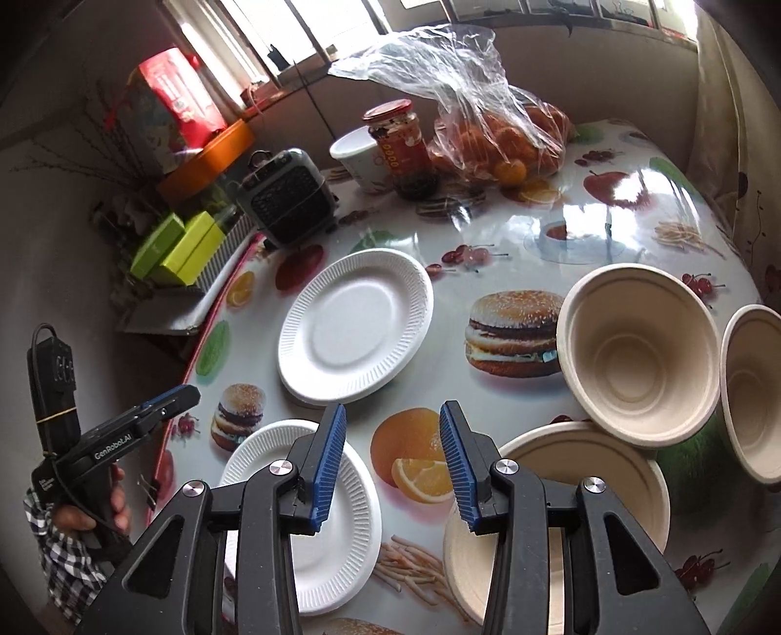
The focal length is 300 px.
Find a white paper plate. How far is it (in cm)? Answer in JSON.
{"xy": [356, 325], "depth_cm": 29.6}
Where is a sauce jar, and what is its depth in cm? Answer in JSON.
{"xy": [394, 124], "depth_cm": 29.5}
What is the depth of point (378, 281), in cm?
31.0
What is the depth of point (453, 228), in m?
0.326
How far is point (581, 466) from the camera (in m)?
0.142
